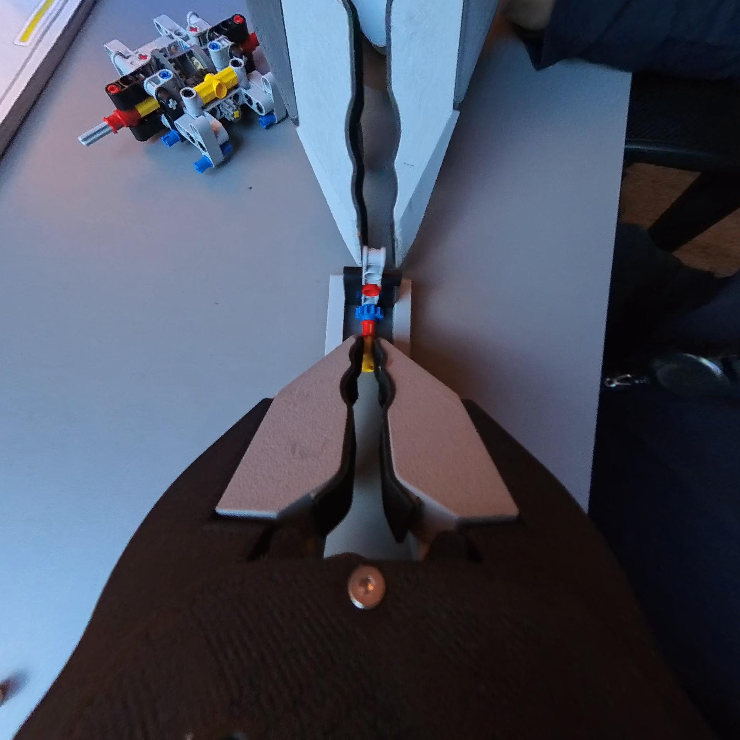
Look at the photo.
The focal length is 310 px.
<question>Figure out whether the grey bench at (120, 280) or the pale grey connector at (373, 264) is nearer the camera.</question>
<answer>That would be the pale grey connector.</answer>
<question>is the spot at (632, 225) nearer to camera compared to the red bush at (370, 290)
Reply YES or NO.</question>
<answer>NO.</answer>
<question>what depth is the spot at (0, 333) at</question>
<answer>The depth is 14.7 cm.</answer>
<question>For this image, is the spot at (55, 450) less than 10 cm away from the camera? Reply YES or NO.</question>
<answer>NO.</answer>
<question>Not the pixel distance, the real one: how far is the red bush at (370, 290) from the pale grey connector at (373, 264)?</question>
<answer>It's about 1.2 cm.</answer>
